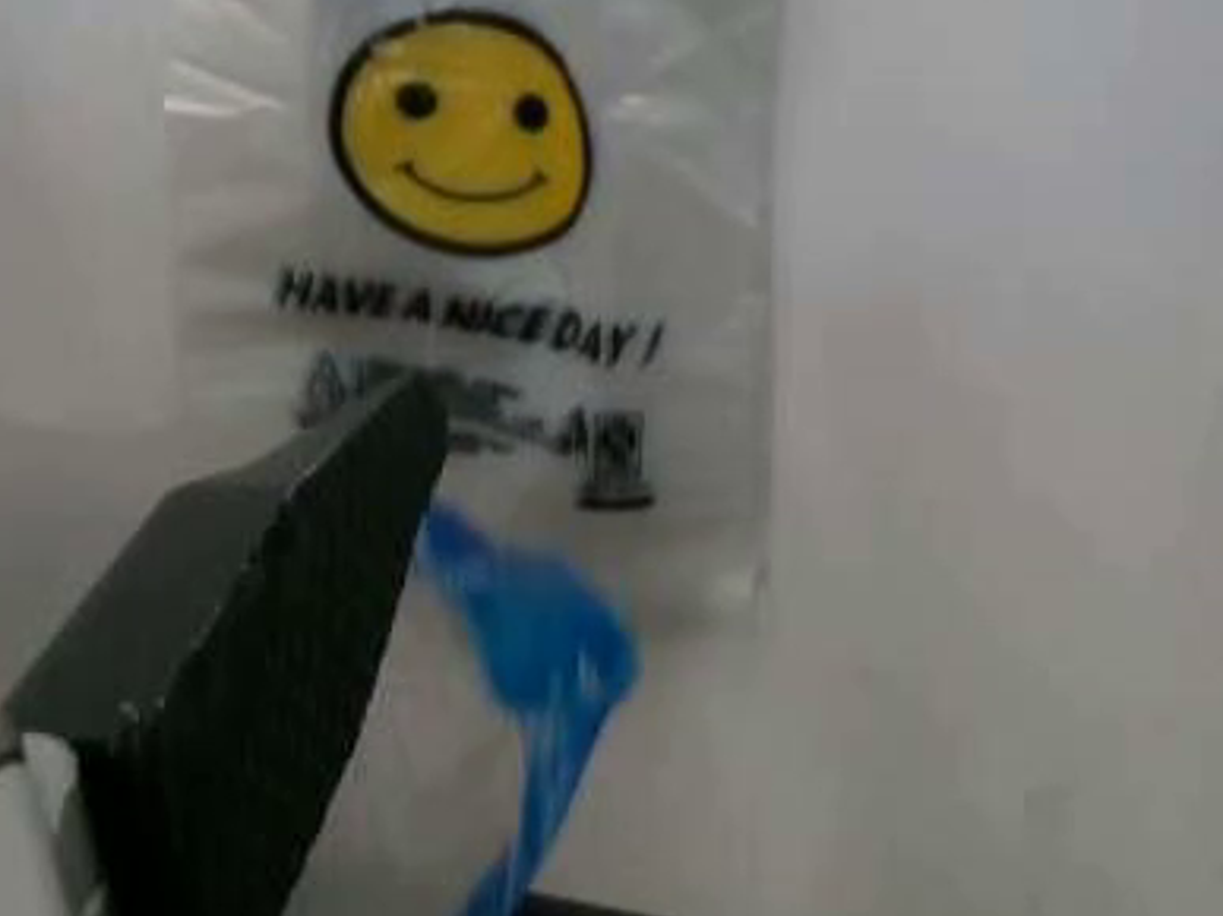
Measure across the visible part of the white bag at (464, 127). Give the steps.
True size ≈ 29.7 cm
Opposite edges: (167, 119), (771, 136)
Size in the image = sqrt((771 - 167)^2 + (136 - 119)^2) = 604 px
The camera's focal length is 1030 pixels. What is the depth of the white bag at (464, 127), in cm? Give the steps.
Distance = focal length * true size / size in the image = 1030 * 29.7 / 604 = 50.6 cm
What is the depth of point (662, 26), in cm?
47.3
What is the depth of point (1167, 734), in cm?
56.2
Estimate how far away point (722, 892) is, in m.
0.620
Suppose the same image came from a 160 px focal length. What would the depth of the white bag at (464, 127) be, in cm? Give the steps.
Distance = focal length * true size / size in the image = 160 * 29.7 / 604 = 7.9 cm
